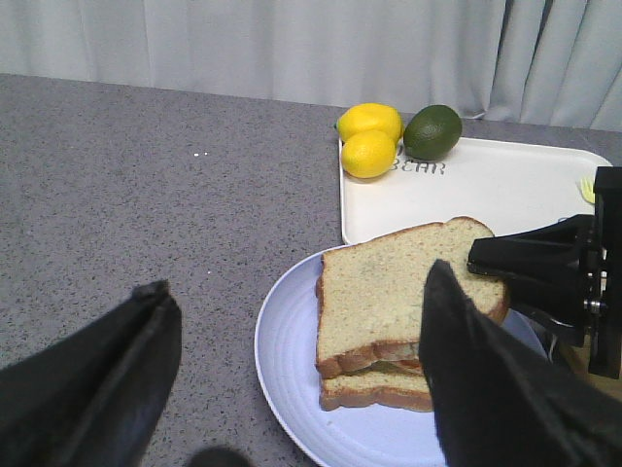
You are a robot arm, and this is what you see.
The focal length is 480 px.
- the lime at (432, 131) grip opening (centimetres): 7
- range to the sandwich at (398, 293) (centimetres): 35
- the light-blue plate at (293, 341) or the lime at (432, 131) farther away: lime
